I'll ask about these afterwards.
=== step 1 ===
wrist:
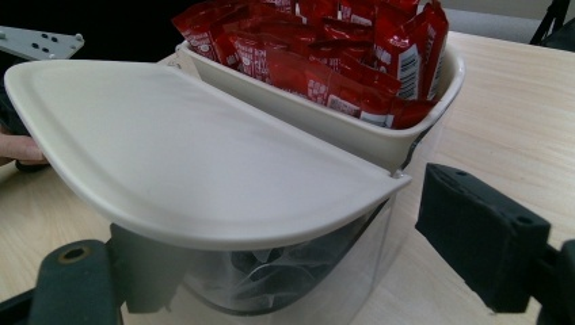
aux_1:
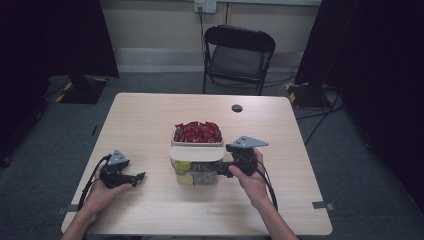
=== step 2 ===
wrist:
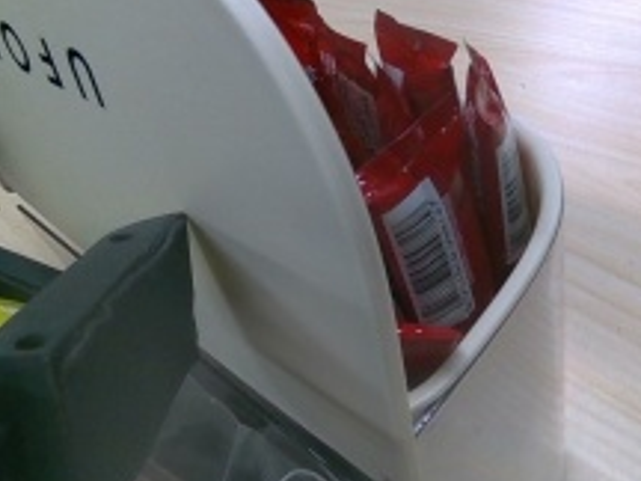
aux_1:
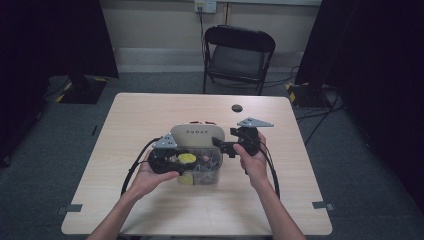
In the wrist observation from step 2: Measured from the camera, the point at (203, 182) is 7.6 cm away.
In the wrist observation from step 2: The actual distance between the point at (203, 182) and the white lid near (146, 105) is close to 1.1 cm.
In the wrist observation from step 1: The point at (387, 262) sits 20.8 cm from the camera.
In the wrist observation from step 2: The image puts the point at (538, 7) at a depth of 41.0 cm.
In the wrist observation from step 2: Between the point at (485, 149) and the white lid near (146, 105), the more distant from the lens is the point at (485, 149).
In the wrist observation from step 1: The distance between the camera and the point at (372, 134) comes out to 10.8 cm.
